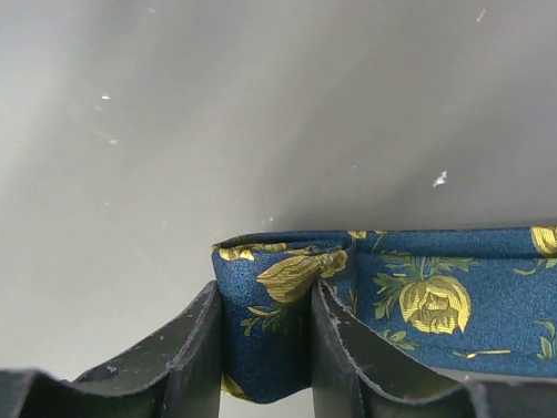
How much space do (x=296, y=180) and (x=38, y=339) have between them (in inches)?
6.78

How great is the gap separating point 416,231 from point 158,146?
0.396 ft

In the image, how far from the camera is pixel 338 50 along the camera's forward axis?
0.569 ft

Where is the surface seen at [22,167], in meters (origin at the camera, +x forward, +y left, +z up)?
(0.232, 0.136, 0.022)

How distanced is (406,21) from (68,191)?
0.578 feet

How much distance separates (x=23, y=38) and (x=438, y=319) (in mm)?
239

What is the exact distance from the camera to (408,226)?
0.168 metres

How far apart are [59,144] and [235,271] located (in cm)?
14.6

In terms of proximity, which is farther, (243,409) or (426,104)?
(243,409)

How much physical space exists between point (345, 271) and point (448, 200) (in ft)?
0.161

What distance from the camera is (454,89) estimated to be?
16.0cm

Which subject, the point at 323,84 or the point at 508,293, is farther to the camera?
the point at 323,84

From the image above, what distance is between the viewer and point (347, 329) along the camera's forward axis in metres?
0.100

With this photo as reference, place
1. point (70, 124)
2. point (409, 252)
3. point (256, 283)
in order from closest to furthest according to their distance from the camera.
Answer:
1. point (256, 283)
2. point (409, 252)
3. point (70, 124)

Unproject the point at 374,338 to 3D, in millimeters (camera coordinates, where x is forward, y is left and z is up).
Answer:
(94, -21, -29)

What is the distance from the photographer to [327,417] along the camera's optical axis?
0.108 meters

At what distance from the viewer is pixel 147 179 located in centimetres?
20.6

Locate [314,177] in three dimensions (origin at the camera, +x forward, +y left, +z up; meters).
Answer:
(0.180, -0.015, 0.013)

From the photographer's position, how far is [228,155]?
19.2cm

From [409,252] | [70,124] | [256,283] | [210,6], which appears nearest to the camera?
[256,283]

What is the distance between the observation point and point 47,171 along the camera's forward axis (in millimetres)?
226

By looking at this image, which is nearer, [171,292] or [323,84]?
[323,84]

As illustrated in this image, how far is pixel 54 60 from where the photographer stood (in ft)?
0.723
